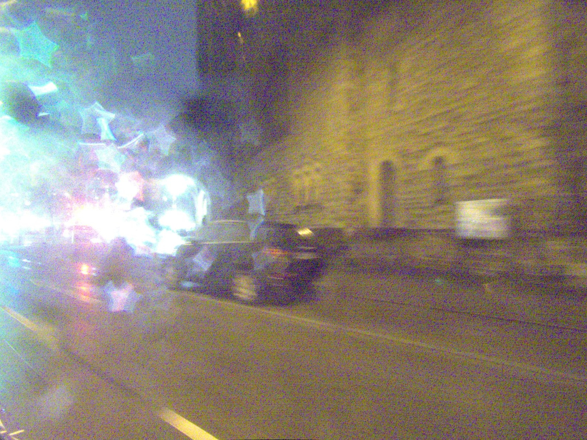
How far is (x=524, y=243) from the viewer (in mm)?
8905

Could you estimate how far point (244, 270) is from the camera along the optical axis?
7225 mm

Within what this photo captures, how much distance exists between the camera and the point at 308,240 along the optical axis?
6976 millimetres

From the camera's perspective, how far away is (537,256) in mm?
8618

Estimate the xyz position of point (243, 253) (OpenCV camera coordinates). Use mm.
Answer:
(-946, 618, 6858)

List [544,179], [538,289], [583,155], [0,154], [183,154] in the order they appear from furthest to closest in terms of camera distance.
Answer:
[0,154], [183,154], [583,155], [544,179], [538,289]

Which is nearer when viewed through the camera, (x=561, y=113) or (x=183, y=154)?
(x=561, y=113)

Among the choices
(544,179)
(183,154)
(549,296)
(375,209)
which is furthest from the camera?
(183,154)

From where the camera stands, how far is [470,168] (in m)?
10.3

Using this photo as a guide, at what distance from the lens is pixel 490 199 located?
940 centimetres

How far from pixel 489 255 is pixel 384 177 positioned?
524 cm

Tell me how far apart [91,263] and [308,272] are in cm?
1287

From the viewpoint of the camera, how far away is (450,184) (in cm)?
1301

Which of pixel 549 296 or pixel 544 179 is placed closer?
pixel 549 296

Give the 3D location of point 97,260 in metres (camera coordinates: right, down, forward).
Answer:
(-9.24, 1.85, 16.87)

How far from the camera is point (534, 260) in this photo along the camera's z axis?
8.70 metres

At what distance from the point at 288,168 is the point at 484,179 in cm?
1039

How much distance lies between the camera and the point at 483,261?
9.86 meters

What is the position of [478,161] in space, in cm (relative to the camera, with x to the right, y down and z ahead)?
(497, -153, 1007)

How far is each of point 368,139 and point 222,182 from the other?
16.2 m

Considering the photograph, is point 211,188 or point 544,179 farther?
point 211,188

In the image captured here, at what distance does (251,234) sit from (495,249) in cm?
645

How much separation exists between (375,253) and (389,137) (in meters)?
4.32
